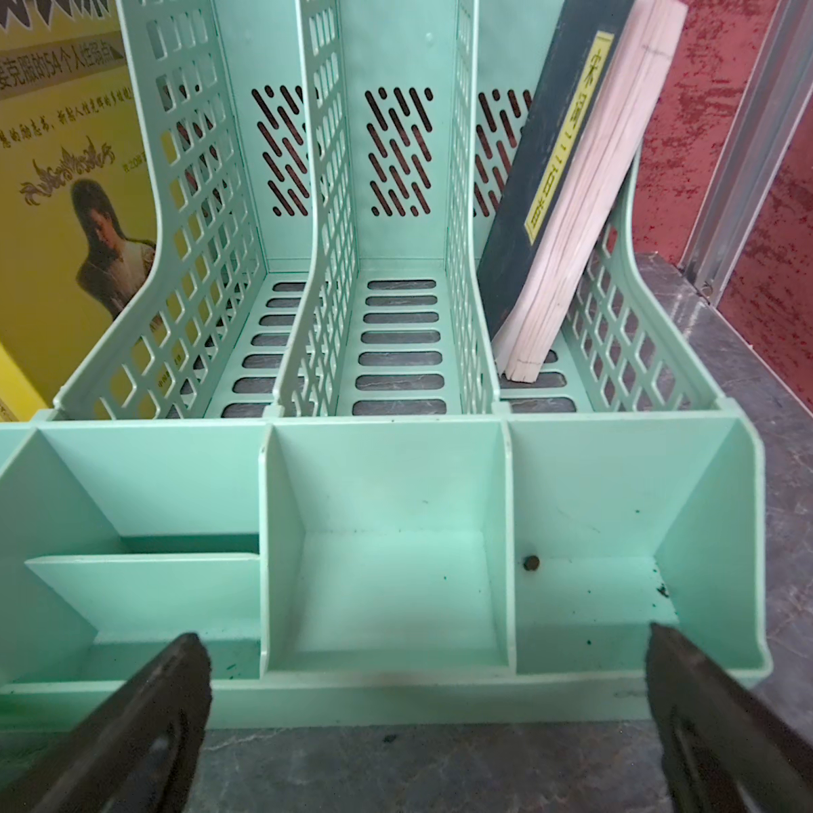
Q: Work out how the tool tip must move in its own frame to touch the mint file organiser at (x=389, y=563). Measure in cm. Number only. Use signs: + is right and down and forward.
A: -1.4, 5.5, 8.0
